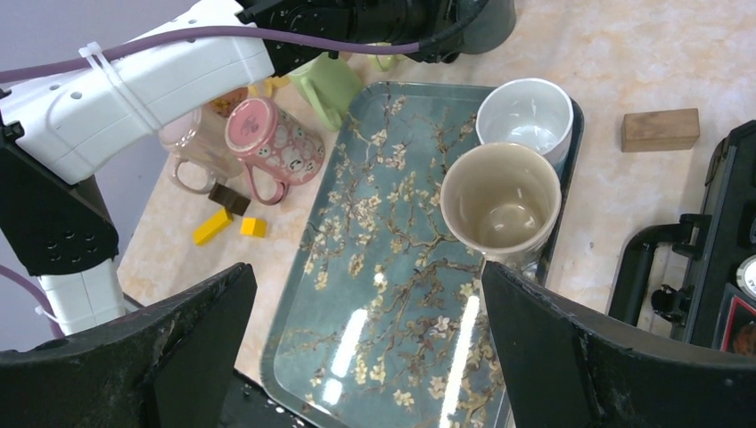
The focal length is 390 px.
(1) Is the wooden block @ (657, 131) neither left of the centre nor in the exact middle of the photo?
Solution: yes
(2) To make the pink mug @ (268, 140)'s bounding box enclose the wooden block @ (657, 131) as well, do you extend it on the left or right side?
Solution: right
